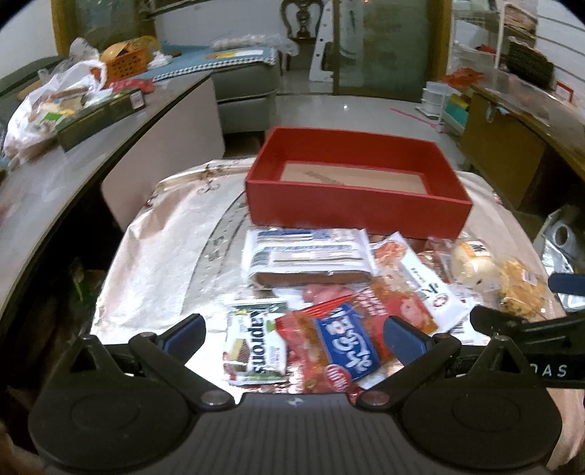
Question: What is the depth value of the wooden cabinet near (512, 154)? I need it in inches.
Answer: 22.4 inches

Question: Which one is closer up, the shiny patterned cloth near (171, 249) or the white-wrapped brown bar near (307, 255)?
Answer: the white-wrapped brown bar

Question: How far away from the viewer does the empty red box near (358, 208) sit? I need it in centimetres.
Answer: 31.4 centimetres

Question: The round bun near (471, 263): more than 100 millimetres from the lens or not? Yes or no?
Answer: yes

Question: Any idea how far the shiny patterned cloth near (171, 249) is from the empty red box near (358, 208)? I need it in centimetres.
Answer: 24.2 centimetres

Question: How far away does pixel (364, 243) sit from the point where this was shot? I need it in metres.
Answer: 0.310 metres

